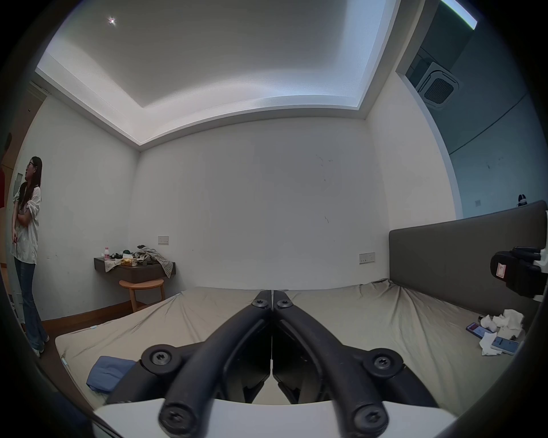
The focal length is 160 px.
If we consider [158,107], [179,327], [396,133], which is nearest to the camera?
[179,327]

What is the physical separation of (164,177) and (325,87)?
2.310 m

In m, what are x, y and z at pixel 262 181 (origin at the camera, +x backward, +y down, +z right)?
(-1.585, -0.380, -0.113)

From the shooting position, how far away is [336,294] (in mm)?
1189

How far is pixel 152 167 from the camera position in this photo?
5.808 ft

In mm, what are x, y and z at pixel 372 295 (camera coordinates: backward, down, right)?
(-1034, 592, 765)

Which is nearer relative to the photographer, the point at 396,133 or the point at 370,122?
the point at 396,133

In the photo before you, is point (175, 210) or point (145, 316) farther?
point (175, 210)

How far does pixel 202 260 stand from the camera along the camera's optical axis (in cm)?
154.3

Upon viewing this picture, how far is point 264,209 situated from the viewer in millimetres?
1548

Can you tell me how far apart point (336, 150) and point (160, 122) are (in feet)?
8.136

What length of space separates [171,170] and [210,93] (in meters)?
1.089

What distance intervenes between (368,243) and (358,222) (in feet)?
0.775

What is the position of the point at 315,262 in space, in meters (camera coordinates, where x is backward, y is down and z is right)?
(-1.443, 0.392, 0.386)

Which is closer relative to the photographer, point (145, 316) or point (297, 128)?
point (145, 316)

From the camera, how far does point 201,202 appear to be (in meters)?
1.619

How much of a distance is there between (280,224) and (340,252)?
62.5 cm

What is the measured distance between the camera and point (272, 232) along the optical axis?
1515 millimetres

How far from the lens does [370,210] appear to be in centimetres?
145.0

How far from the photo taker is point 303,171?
5.127 feet

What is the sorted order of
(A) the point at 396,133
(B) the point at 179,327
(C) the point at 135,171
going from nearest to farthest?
(B) the point at 179,327 → (A) the point at 396,133 → (C) the point at 135,171

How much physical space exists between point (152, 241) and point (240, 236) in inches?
46.43

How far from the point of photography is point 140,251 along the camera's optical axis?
1310 mm
